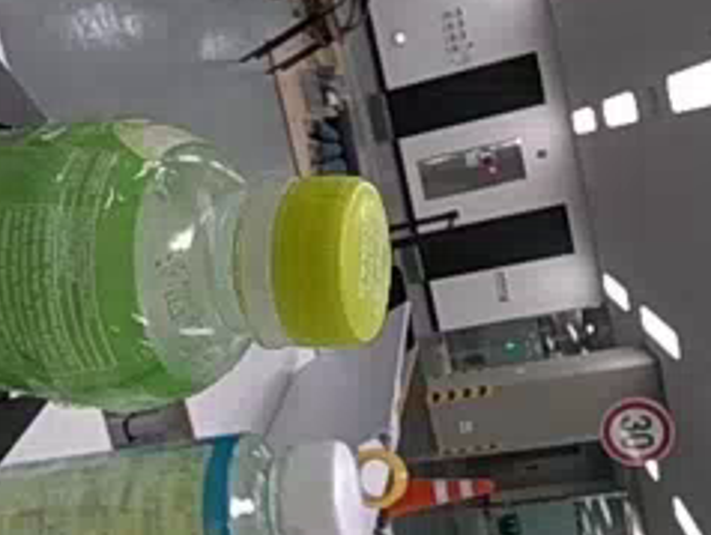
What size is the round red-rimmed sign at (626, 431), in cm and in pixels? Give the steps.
Physical size: about 44.7 cm
Edges: (601, 431), (673, 431)
Size in the image = 673 - 601 = 72 px
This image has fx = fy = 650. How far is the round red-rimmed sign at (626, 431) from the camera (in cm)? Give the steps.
Distance from the camera = focal length * physical size / size in the image = 650 * 44.7 / 72 = 403.5 cm
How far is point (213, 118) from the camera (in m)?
3.31
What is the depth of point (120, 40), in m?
2.62
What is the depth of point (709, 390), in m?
5.67
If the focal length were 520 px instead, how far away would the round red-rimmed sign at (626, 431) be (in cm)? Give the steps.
Distance from the camera = focal length * physical size / size in the image = 520 * 44.7 / 72 = 322.8 cm
